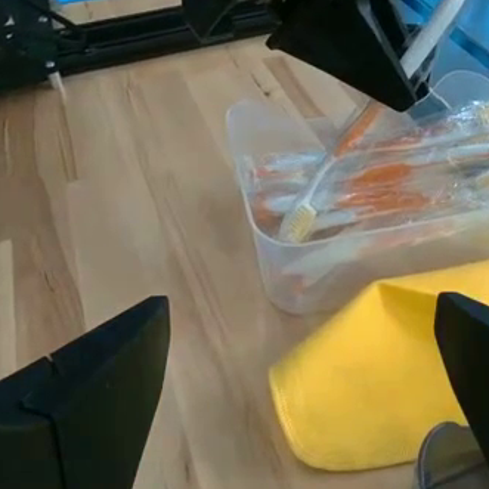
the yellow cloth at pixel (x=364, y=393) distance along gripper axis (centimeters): 11.5
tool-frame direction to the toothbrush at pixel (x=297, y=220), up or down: down
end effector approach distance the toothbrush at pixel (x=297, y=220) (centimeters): 19.6
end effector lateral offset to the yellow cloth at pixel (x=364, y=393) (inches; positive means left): -1.7
